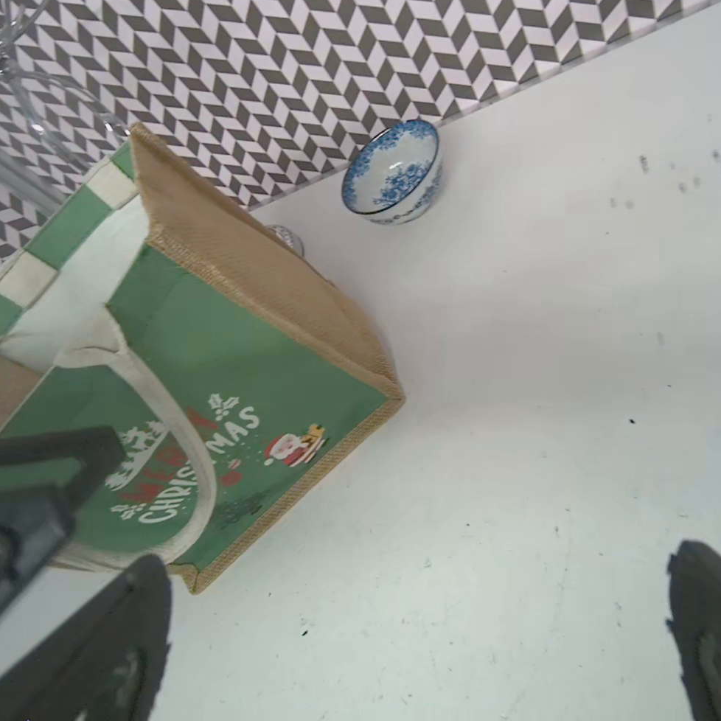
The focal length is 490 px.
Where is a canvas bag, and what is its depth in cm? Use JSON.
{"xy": [158, 326], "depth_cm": 29.6}
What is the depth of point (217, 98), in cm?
63.3
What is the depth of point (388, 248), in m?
0.538
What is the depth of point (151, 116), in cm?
66.5
